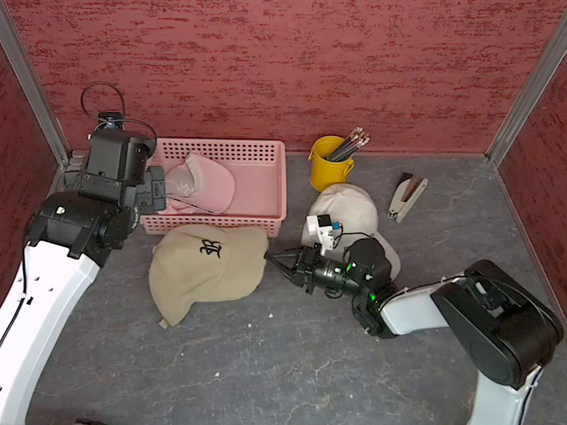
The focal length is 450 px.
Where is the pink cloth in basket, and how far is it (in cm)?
(198, 186), 113.5 cm
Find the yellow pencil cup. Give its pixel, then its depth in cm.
(326, 172), 110.1 cm
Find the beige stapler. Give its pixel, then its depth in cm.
(407, 191), 112.7 cm
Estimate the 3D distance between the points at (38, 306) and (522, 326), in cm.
52.1
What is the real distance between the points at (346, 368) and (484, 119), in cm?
74.8
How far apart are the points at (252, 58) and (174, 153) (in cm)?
32.3
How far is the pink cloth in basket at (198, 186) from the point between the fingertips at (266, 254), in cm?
34.7
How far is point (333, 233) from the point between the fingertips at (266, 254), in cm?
13.6
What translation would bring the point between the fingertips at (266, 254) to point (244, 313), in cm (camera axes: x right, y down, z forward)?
-4.3, 13.2, 7.7
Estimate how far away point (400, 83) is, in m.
1.099
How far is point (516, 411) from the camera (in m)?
0.574
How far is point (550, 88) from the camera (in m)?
1.051
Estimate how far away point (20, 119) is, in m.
1.064
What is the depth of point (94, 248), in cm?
47.1
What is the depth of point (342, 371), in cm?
86.9
